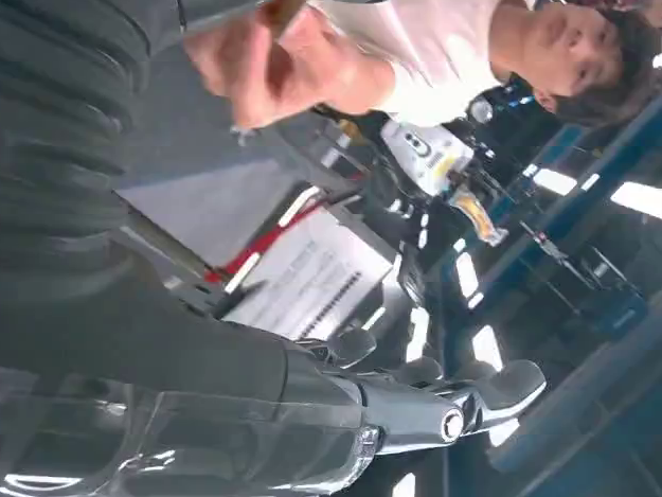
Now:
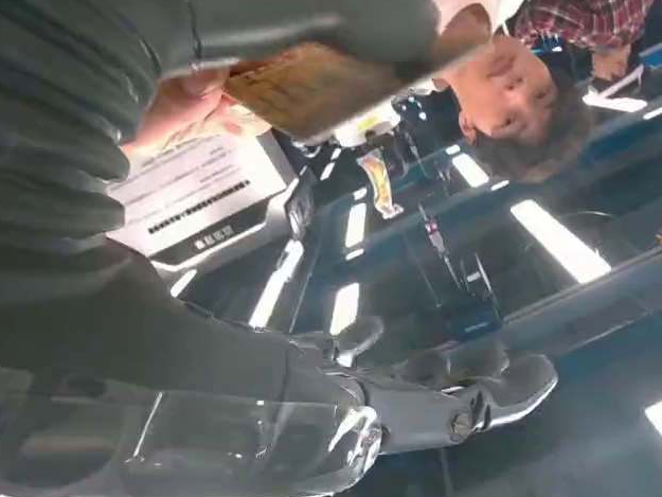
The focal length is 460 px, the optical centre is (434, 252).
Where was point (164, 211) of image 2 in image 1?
[300, 324]
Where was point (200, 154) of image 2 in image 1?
[313, 265]
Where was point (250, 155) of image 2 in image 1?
[351, 248]
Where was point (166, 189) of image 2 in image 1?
[296, 305]
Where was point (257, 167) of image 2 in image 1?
[361, 257]
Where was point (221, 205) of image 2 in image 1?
[343, 302]
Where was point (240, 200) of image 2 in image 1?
[357, 293]
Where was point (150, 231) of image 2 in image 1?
hidden
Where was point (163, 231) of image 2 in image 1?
hidden
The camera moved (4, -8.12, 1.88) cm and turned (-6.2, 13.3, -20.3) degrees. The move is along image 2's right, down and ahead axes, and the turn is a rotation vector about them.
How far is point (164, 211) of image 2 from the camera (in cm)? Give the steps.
Match in image 1: (300, 324)
Lens distortion: small
With the camera's turn undone = (300, 324) rotated by (6.2, -13.3, 20.3) degrees = (167, 203)
Parallax in y = 203 - 211 = -8 px, too small to triangulate
Depth: about 504.2 cm
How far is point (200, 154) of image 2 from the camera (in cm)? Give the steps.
Match in image 1: (313, 265)
Lens distortion: small
With the camera's turn undone = (313, 265) rotated by (6.2, -13.3, 20.3) degrees = (202, 147)
Parallax in y = 147 - 154 = -7 px, too small to triangulate
Depth: about 507.0 cm
